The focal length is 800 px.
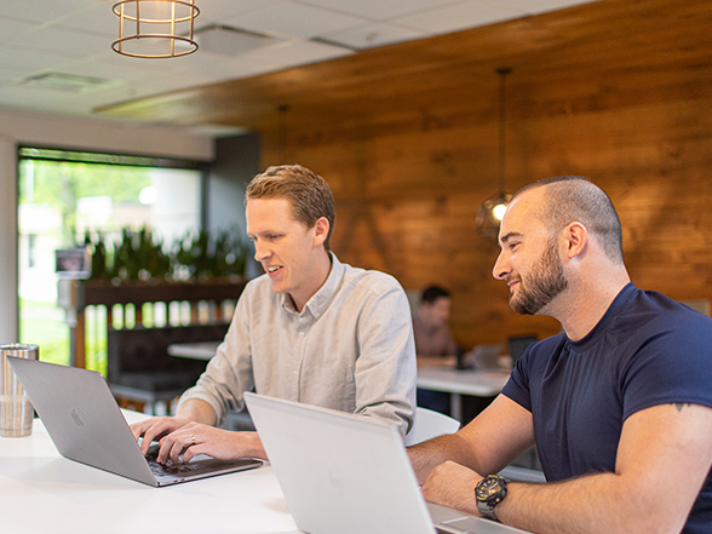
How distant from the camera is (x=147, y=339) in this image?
5562 mm

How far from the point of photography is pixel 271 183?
2040 mm

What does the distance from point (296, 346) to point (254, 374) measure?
20 centimetres

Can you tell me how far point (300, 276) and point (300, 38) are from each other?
231 cm

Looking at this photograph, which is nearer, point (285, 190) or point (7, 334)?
point (285, 190)

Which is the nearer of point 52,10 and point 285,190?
point 285,190

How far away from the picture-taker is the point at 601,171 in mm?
5118

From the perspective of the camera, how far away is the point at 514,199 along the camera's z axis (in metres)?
1.51

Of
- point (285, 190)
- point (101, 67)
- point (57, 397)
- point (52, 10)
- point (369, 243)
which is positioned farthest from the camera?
point (369, 243)

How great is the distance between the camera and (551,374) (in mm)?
1561

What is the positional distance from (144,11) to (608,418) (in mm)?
2909

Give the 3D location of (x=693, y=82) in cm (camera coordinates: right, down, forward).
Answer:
(193, -106, 469)

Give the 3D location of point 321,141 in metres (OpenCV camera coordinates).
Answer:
(-0.30, -1.08, 6.87)

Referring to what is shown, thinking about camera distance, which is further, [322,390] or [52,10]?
[52,10]

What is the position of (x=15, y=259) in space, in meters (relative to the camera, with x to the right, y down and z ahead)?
(-2.71, -0.06, 6.21)

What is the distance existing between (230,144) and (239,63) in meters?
2.89

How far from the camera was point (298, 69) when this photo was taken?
186 inches

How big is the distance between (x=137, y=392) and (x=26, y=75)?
7.10 ft

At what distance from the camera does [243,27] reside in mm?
3841

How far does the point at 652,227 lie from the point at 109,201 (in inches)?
178

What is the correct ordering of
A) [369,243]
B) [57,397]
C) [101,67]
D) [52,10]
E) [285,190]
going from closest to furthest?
[57,397] < [285,190] < [52,10] < [101,67] < [369,243]

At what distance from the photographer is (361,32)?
3.92 m

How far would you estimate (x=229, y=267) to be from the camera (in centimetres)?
678
